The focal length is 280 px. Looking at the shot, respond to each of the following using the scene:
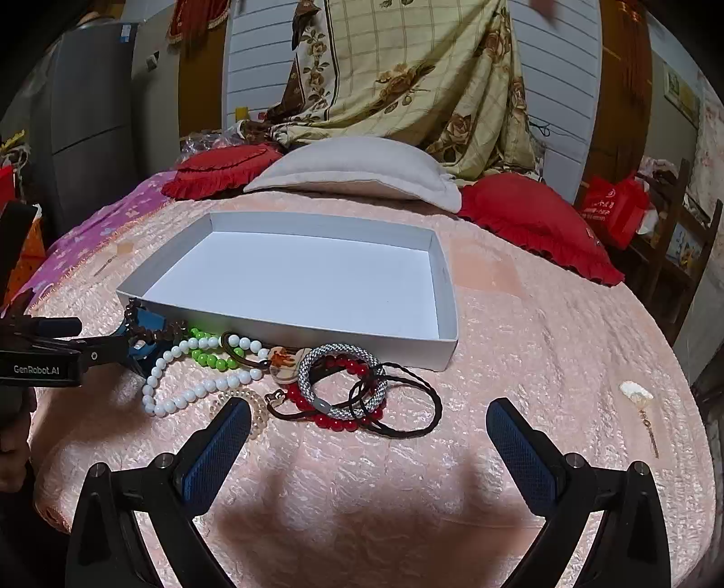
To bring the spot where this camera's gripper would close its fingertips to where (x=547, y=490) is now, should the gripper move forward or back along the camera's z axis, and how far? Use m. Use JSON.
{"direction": "back", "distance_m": 0.074}

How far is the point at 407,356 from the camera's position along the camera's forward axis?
20.5cm

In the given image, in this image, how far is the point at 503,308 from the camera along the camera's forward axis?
0.278 metres

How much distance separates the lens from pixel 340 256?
12.96 inches

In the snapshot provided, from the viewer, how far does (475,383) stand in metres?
0.204

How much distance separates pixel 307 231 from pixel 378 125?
732 millimetres

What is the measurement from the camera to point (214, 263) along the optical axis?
0.305 metres

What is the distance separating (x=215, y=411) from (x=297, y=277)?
0.550ft

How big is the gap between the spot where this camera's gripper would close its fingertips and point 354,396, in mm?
52

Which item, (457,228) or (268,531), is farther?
(457,228)

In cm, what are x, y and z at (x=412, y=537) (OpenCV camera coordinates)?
(2.7, 11.8, 11.8)

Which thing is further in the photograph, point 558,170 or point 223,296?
point 558,170

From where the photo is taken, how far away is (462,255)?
359mm

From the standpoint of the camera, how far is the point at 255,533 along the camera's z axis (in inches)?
4.35

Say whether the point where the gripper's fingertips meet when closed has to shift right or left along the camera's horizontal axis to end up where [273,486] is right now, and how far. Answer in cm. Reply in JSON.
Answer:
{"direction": "left", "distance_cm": 5.4}

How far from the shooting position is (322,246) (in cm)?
34.5

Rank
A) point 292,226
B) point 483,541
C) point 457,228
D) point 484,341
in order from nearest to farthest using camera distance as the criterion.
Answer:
point 483,541, point 484,341, point 292,226, point 457,228

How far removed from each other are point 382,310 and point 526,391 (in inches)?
5.91

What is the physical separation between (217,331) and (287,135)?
0.952 metres

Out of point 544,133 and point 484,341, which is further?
point 544,133

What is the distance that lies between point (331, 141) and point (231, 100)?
100.5 centimetres

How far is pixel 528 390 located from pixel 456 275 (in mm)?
168

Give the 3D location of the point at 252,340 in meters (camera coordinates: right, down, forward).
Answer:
(-0.089, 0.015, 0.208)

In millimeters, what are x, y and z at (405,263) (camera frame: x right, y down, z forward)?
(49, -70, 331)

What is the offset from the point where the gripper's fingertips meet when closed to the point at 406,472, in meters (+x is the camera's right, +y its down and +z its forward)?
(0.024, 0.054, 0.020)

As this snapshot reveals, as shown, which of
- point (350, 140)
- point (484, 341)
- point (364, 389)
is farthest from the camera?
point (350, 140)

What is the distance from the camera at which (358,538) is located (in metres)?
0.117
